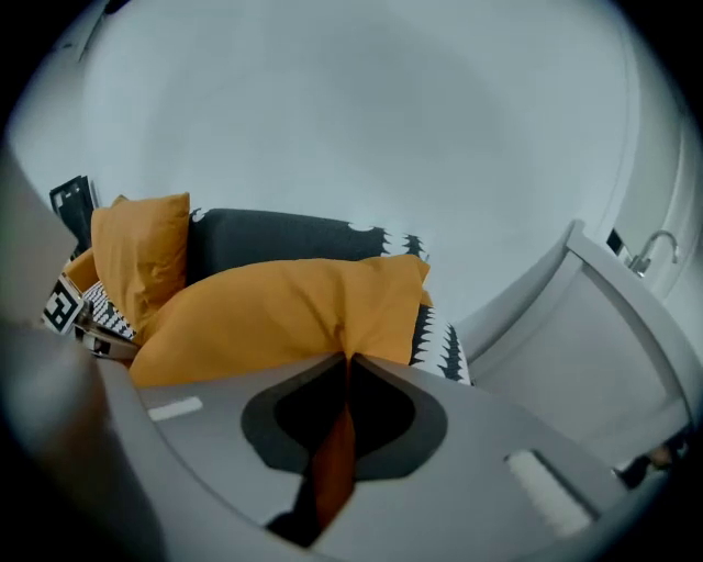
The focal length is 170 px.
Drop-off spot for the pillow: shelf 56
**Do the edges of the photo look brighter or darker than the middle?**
The edges look darker, with black corners around a rounded view.

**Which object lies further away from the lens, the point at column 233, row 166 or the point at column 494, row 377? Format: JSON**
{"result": "point at column 494, row 377"}

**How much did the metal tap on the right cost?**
I can't tell what the tap cost from a photo.

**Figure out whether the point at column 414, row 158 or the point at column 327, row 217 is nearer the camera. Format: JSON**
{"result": "point at column 414, row 158"}

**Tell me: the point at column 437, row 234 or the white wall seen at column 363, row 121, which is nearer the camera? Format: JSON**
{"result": "white wall seen at column 363, row 121"}

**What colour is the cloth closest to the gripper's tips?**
Orange-yellow

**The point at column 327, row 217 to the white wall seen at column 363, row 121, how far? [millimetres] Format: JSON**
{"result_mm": 182}

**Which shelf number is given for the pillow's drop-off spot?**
The pillow's drop-off spot is shelf 56.

